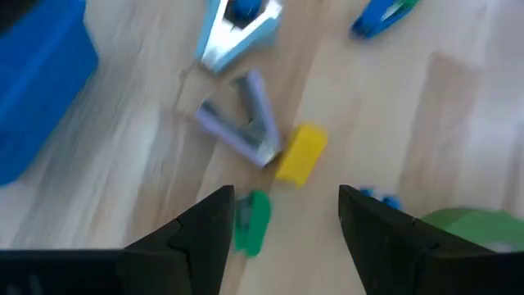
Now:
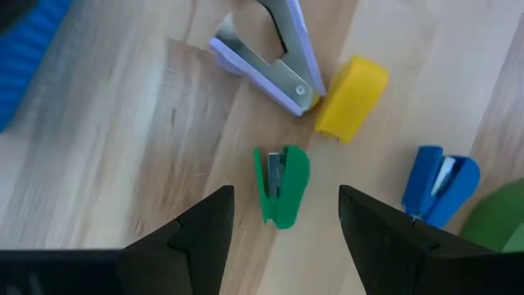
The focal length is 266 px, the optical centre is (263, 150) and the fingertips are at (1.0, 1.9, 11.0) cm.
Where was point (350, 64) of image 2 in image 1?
[300, 128]
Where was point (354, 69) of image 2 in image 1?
[302, 132]
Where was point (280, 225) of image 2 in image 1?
[249, 253]
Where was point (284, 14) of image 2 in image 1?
[252, 92]
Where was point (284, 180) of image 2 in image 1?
[251, 218]
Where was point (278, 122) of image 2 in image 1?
[246, 172]
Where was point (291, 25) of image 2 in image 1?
[256, 100]
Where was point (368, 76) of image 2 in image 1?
[312, 137]
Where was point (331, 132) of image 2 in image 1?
[287, 178]
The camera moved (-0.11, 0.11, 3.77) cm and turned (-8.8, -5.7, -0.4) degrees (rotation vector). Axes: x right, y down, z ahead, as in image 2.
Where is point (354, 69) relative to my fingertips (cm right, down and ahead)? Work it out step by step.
Match in image 1: (302, 132)
Lens distortion: small
Without the rotation = (302, 132) rotated by (8.8, 5.7, 0.4) degrees = (331, 90)
Parallax in x = 331 - 354 = -23 px
Pixels from centre = 331 - 263 = 68 px
Depth = (focal length * move right - pixels from centre * move ahead) / parallax = (266 * (-0.11) - 68 * 3.77) / (-23) = (-29.26 - 256.36) / (-23) = -285.62 / (-23) = 12.4 cm
Right of the camera = (x - centre x) * depth / focal length = (354 - 263) * 12.4 / 266 = 4.2 cm
Down from the camera = (y - centre y) * depth / focal length = (69 - 150) * 12.4 / 266 = -3.8 cm
Offset = (right, down, depth) - fingertips = (4.2, -3.8, 12.4) - (1.0, 1.9, 11.0) = (3.2, -5.7, 1.4) cm
Would the fingertips close on that exact spot? no
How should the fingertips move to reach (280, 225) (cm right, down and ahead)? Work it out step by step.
Match in image 1: (249, 253)
Lens distortion: small
Without the rotation = (249, 253) rotated by (8.8, 5.7, 0.4) degrees = (275, 208)
Parallax in y = 208 - 225 = -17 px
Pixels from centre = 208 - 150 = 58 px
Depth = (focal length * move down - pixels from centre * move ahead) / parallax = (266 * 0.11 - 58 * 3.77) / (-17) = (29.26 - 218.66) / (-17) = -189.4 / (-17) = 11.1 cm
Right of the camera = (x - centre x) * depth / focal length = (280 - 263) * 11.1 / 266 = 0.7 cm
Down from the camera = (y - centre y) * depth / focal length = (225 - 150) * 11.1 / 266 = 3.1 cm
Offset = (right, down, depth) - fingertips = (0.7, 3.1, 11.1) - (1.0, 1.9, 11.0) = (-0.3, 1.2, 0.1) cm
Would the fingertips close on that exact spot? maybe
